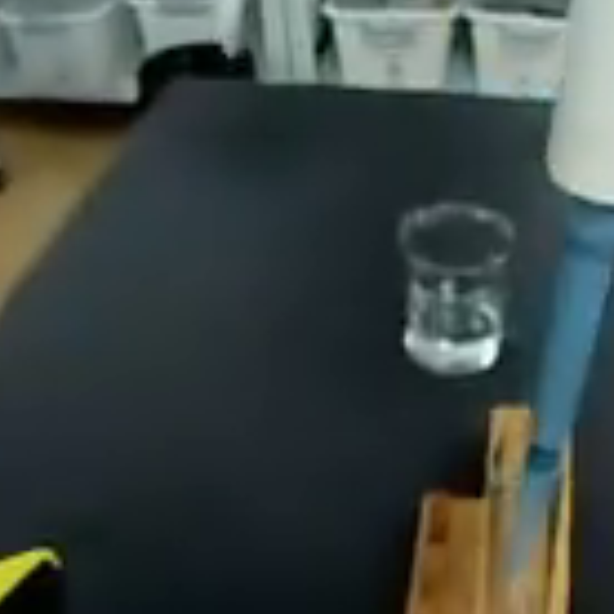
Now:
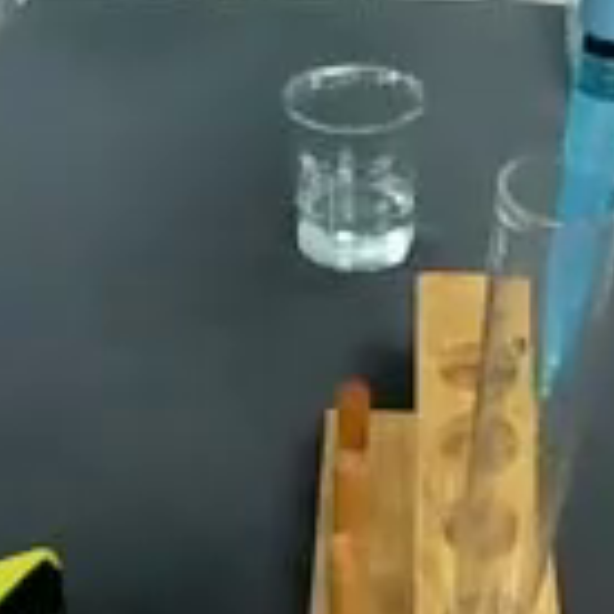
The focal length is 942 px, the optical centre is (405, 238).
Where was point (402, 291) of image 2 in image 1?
[483, 402]
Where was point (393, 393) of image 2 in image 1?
[469, 491]
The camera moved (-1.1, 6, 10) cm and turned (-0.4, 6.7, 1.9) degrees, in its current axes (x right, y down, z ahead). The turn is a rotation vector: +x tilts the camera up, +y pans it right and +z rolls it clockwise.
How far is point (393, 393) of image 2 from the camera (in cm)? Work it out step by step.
In image 1: (469, 491)
Lens distortion: too large to triangulate
Depth by eye ≈ 39.0 cm
